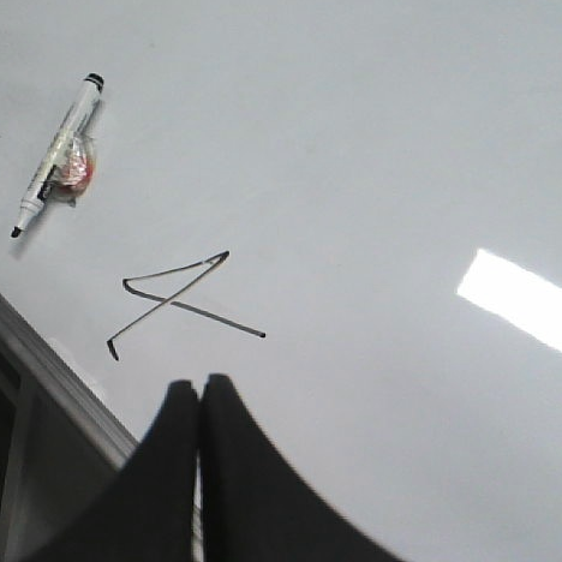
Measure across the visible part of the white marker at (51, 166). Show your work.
Actual size ≈ 13.9 cm
Endpoints: (15, 237), (98, 76)
Size in pixels = sqrt((98 - 15)^2 + (237 - 76)^2) = 181 px
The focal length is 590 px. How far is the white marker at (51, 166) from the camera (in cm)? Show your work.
Depth = focal length * actual size / size in pixels = 590 * 13.9 / 181 = 45.3 cm
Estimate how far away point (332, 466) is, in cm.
30.2
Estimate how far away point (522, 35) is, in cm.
37.3
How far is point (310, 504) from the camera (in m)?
0.072
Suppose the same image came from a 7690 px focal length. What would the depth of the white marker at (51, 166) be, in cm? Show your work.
Depth = focal length * actual size / size in pixels = 7690 * 13.9 / 181 = 590.6 cm
